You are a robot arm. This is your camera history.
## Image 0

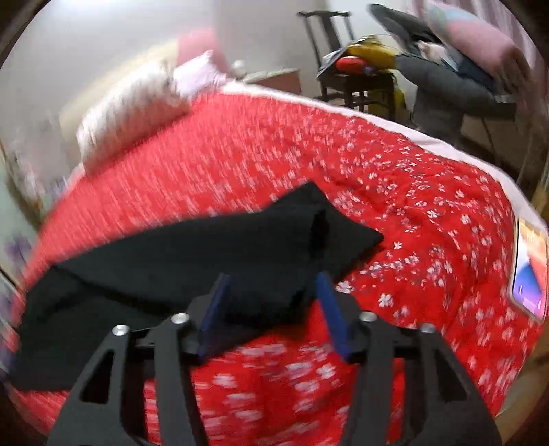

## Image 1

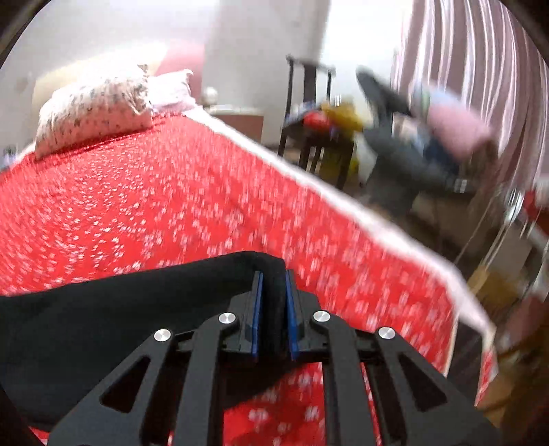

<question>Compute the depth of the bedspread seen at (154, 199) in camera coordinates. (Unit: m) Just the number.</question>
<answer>0.351</answer>
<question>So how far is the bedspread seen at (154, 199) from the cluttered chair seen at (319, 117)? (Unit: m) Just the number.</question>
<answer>1.165</answer>
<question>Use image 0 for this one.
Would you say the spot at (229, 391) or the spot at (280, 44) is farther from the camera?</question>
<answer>spot at (280, 44)</answer>
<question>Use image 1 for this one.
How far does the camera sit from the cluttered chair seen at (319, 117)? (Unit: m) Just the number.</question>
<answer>1.194</answer>
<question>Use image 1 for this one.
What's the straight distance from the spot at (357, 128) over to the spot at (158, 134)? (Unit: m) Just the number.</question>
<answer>1.143</answer>
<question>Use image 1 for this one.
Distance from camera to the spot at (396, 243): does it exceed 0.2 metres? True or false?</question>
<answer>True.</answer>
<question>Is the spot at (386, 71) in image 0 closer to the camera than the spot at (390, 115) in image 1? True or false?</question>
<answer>False.</answer>
